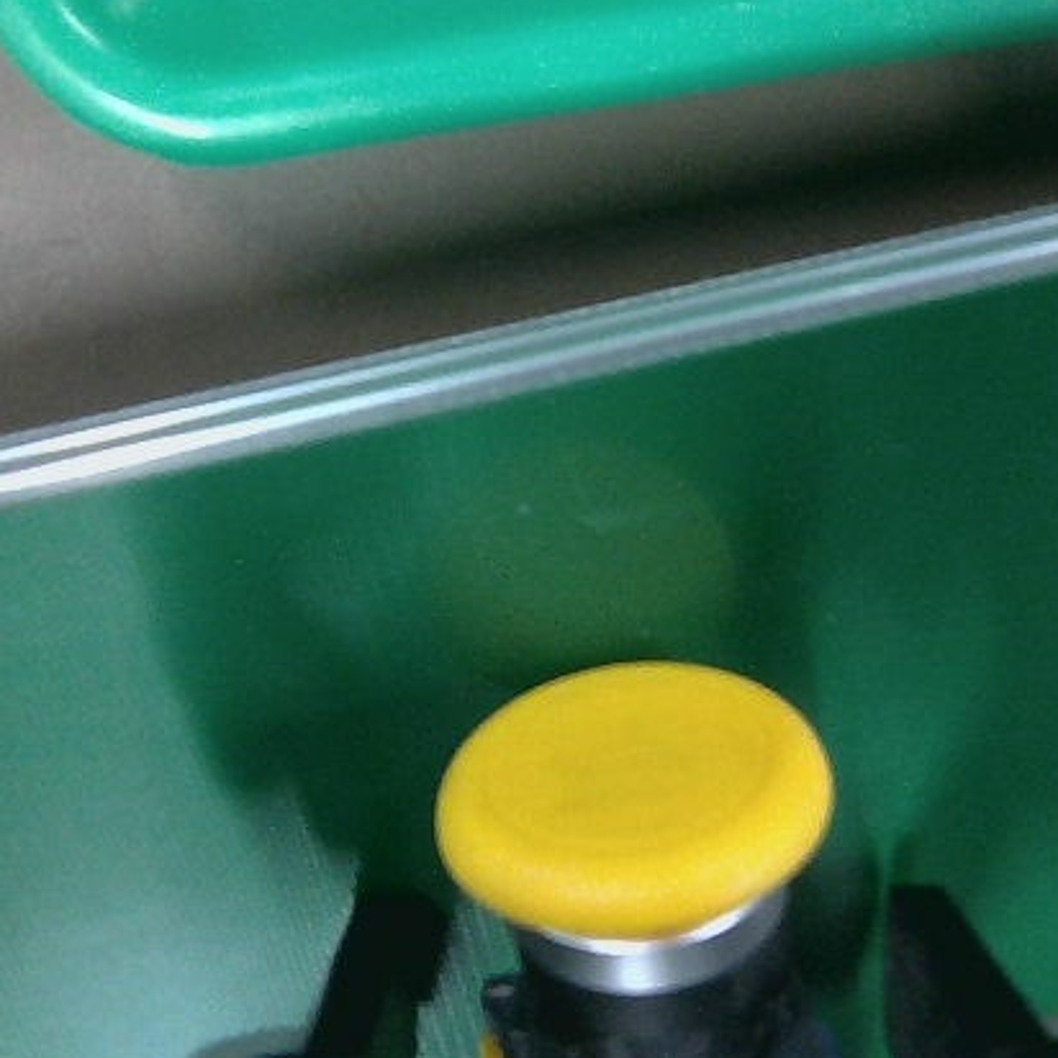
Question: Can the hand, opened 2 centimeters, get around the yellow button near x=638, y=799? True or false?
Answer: false

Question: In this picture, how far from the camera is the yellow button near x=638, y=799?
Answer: Roughly 118 millimeters from the viewpoint.

